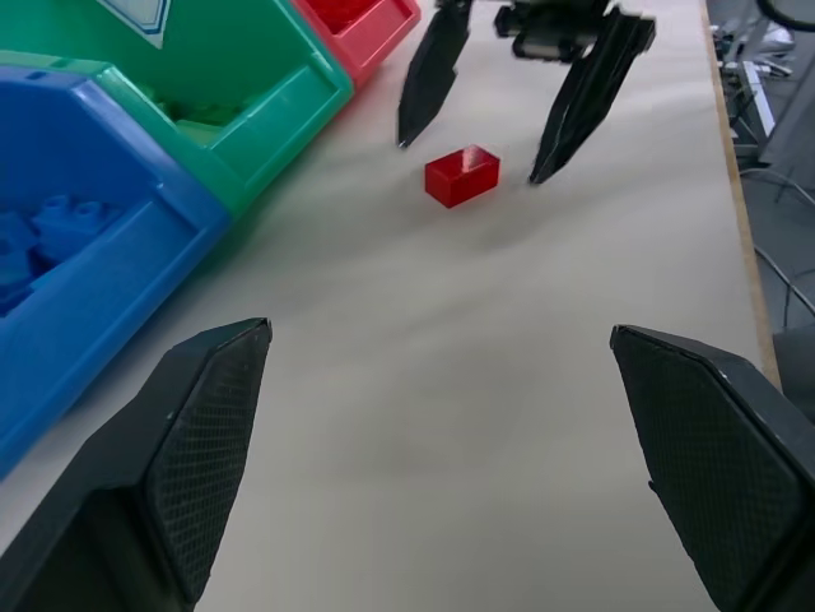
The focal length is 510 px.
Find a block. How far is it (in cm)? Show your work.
Position in the image: (461, 174)
Edges: (425, 191), (499, 160)
Apparent size = sqrt((499 - 425)^2 + (191 - 160)^2) = 80 px
Actual size ≈ 3.8 cm
Distance from the camera = focal length * actual size / apparent size = 510 * 3.8 / 80 = 24.2 cm
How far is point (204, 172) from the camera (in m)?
0.184
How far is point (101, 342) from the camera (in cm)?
14.7
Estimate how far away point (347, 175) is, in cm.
26.2
